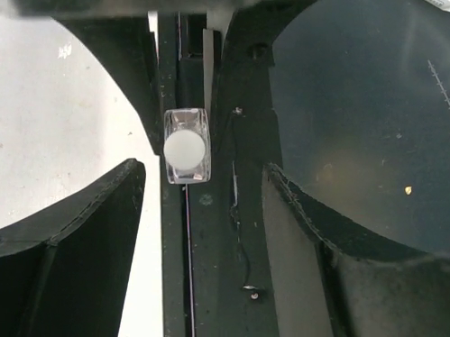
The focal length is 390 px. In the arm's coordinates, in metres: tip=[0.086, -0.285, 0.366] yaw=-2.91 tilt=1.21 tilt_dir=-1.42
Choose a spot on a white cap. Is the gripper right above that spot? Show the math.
White cap: pixel (183, 145)
Going straight down, the gripper lands at: (200, 169)
Error right in the picture ≈ -0.008 m
Error up in the picture ≈ 0.008 m
Picture right, in the arm's axes = (cos(yaw), sin(yaw)) = (cos(-2.91), sin(-2.91)) = (-0.973, -0.230)
Picture up, in the arm's axes = (-sin(yaw), cos(yaw)) = (0.230, -0.973)
Move = error right × picture right + error up × picture up = -0.008 × (-0.973, -0.230) + 0.008 × (0.230, -0.973) = (0.010, -0.006) m
Goal = tip + move = (0.086, -0.285) + (0.010, -0.006) = (0.096, -0.291) m
Length of the move = √(0.010² + (-0.006)²) = 0.012 m
Lined up (within 0.02 m)? 0.012 < 0.02, so yes
